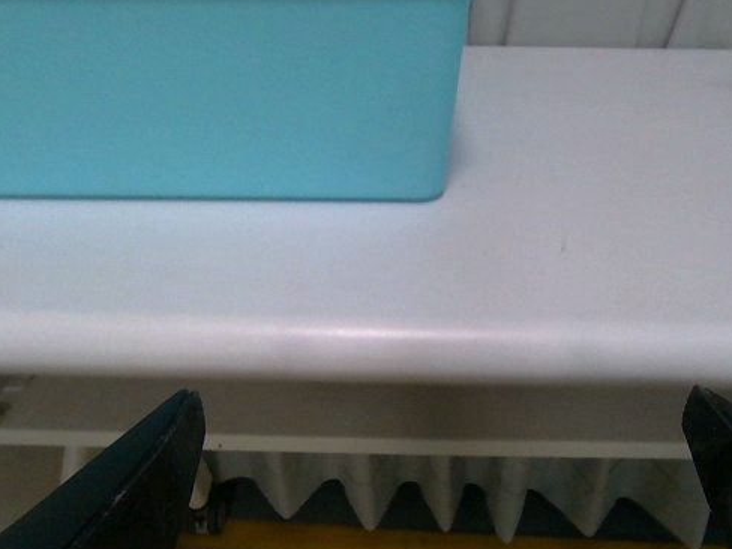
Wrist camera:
| depth order the surface at column 101, row 491 vs the surface at column 315, row 150 - farther | the surface at column 315, row 150 |
| sensor-to-surface at column 284, row 309 distance | 25.0 centimeters |
| the surface at column 102, row 491 distance to camera | 7.4 centimeters |
| range delta the surface at column 356, row 185 minus the surface at column 425, row 15 | 5.1 centimeters |
| the surface at column 446, row 98 depth (from camera) | 28.0 centimeters |
